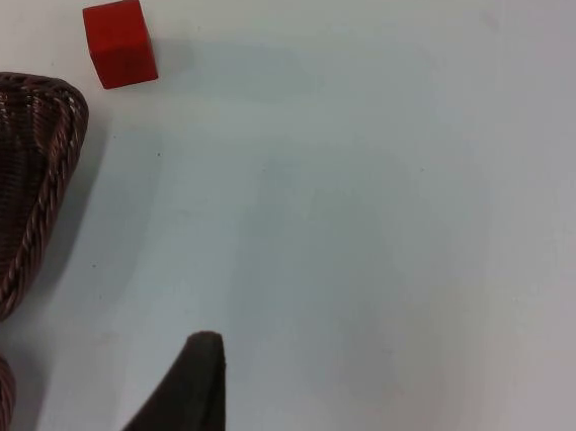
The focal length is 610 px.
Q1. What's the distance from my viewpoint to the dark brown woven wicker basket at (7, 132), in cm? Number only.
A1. 49.4

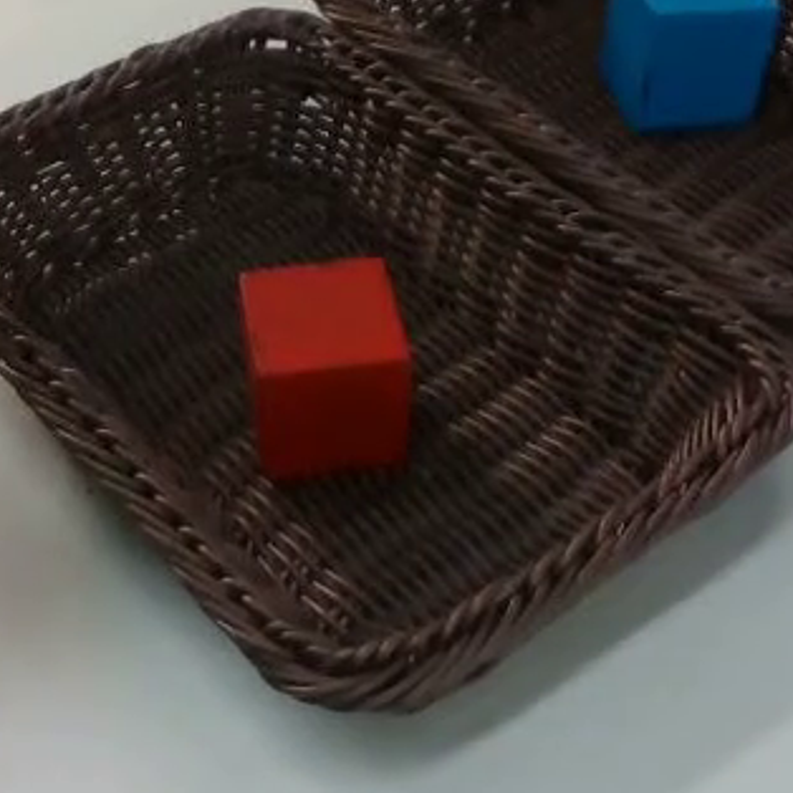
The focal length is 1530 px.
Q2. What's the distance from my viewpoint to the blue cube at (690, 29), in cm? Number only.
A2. 58.3

